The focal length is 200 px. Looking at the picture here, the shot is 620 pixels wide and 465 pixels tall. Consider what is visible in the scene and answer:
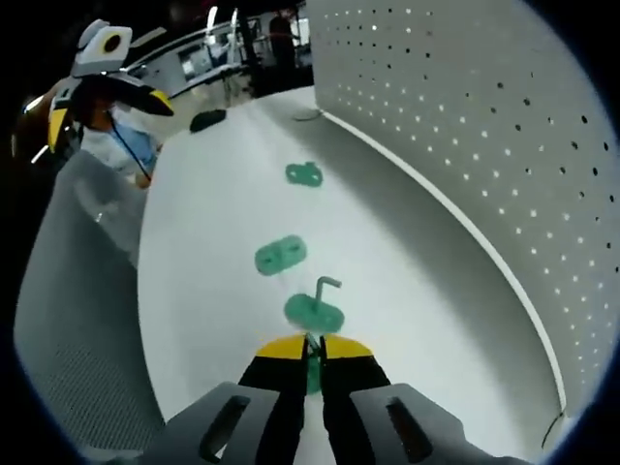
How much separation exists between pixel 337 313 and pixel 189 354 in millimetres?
132

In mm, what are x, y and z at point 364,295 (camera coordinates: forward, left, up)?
(156, -41, -45)

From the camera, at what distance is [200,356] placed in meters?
0.13

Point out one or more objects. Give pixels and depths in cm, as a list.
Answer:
- white pegboard wall [465, 126]: 12.8 cm

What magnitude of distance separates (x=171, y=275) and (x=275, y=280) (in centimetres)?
11.6

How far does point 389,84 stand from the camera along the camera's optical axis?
0.18 m

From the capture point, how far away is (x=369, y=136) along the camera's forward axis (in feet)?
0.88

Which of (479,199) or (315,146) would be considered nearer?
(479,199)

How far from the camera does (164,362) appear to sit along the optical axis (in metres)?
0.12

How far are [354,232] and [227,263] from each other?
12.3cm

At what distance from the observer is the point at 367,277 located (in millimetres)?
164

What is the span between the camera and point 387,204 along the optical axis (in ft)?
0.68

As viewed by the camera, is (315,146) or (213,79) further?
(213,79)

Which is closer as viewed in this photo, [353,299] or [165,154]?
[353,299]

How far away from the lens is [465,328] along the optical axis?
0.13 m

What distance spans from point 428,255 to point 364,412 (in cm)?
16.0

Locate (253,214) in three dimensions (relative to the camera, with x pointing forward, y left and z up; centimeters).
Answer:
(21.2, 6.4, 2.7)

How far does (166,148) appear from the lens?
0.37m
